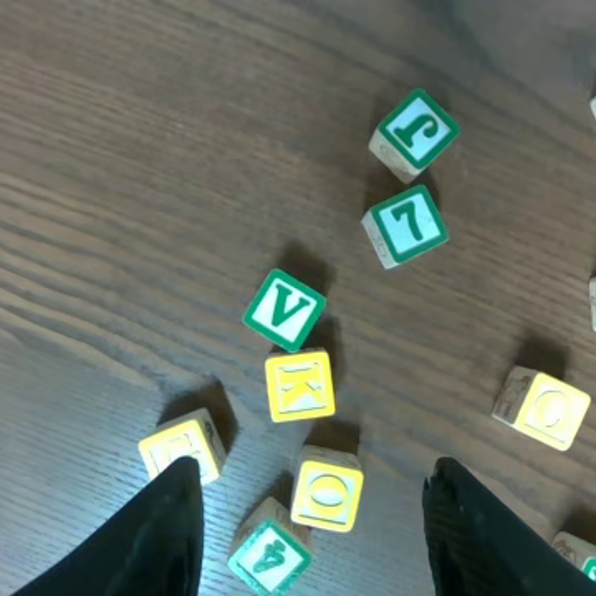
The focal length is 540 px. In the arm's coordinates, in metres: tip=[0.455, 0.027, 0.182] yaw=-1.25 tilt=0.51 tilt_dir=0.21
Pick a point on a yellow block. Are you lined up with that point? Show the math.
Yellow block: pixel (300, 389)
Going straight down, the gripper lands at: (288, 387)
Error right in the image ≈ 0.006 m
Error up in the image ≈ -0.002 m
Image right, in the arm's axes = (cos(yaw), sin(yaw)) = (cos(-1.25), sin(-1.25)) = (0.315, -0.949)
Image up, in the arm's axes = (-sin(yaw), cos(yaw)) = (0.949, 0.315)
Move = error right × image right + error up × image up = 0.006 × (0.315, -0.949) + (-0.002) × (0.949, 0.315) = (0.000, -0.006) m
New position = tip + move = (0.455, 0.027) + (0.000, -0.006) = (0.455, 0.021) m
Distance to move = √(0.000² + (-0.006)²) = 0.006 m
Lined up (within 0.02 m)? 0.006 < 0.02, so yes
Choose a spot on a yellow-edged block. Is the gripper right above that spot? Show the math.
Yellow-edged block: pixel (330, 479)
Going straight down, the gripper lands at: (288, 387)
Error right in the image ≈ 0.020 m
Error up in the image ≈ -0.044 m
Image right, in the arm's axes = (cos(yaw), sin(yaw)) = (cos(-1.25), sin(-1.25)) = (0.315, -0.949)
Image up, in the arm's axes = (-sin(yaw), cos(yaw)) = (0.949, 0.315)
Move = error right × image right + error up × image up = 0.020 × (0.315, -0.949) + (-0.044) × (0.949, 0.315) = (-0.035, -0.033) m
New position = tip + move = (0.455, 0.027) + (-0.035, -0.033) = (0.420, -0.006) m
Distance to move = √((-0.035)² + (-0.033)²) = 0.048 m
Lined up (within 0.02 m)? 0.048 ≥ 0.02, so no
